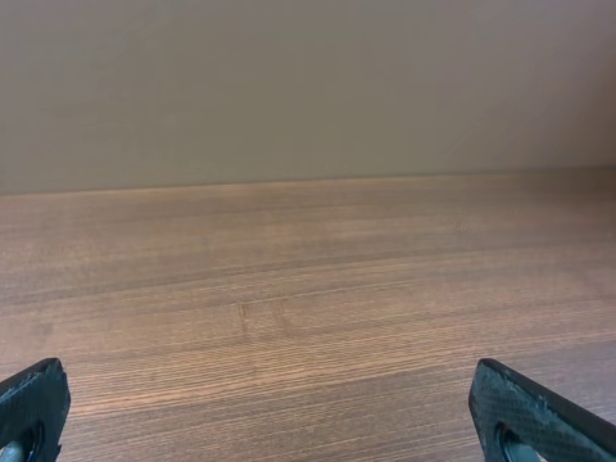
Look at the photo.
The z-distance from the camera to point <386, 291> is 41.7 centimeters.
A straight line from point <250, 76> to point <498, 266> would be 38.1 centimeters long.
Between point <279, 82> and point <370, 359>, the one more in the foreground is point <370, 359>.
distance from point <308, 31> to point <413, 180> is roughly 28.1 centimeters
